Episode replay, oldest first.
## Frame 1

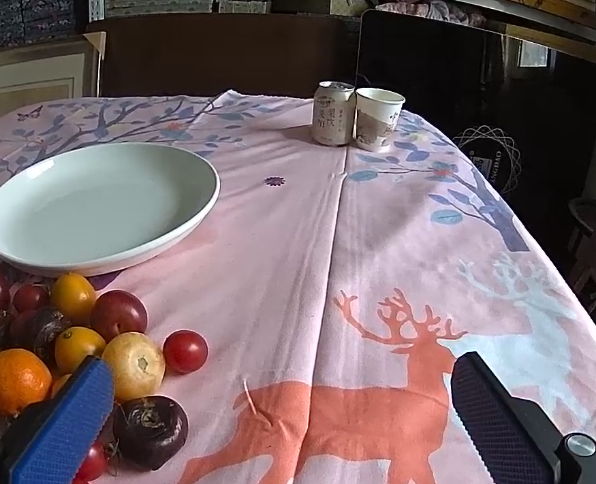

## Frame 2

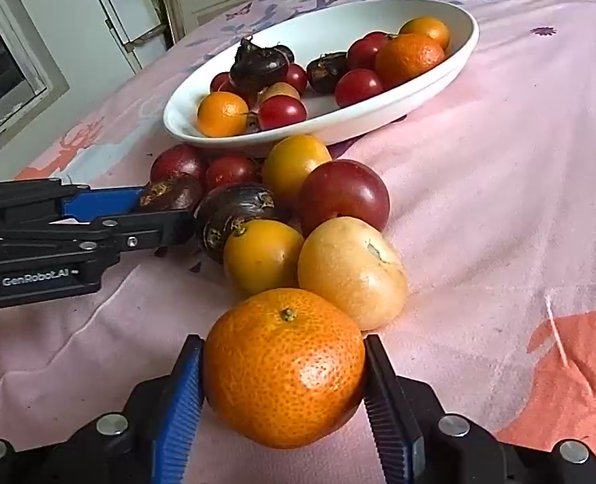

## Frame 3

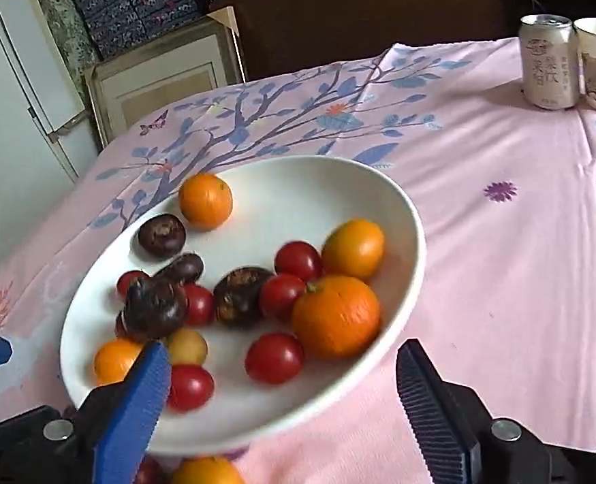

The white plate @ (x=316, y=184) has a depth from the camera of 33.4 cm.
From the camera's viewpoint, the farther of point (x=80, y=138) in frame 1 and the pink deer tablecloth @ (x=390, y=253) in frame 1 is point (x=80, y=138) in frame 1.
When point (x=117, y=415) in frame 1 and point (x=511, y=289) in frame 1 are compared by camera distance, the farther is point (x=511, y=289) in frame 1.
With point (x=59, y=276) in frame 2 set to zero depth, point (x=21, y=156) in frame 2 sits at 99.3 cm.
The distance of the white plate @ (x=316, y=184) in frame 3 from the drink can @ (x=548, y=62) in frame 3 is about 26.4 cm.
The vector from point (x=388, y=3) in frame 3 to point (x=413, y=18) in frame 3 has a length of 8.0 cm.
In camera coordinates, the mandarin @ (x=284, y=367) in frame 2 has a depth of 10.0 cm.
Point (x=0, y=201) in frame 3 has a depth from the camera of 114.7 cm.
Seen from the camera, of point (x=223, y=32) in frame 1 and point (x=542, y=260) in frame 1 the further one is point (x=223, y=32) in frame 1.
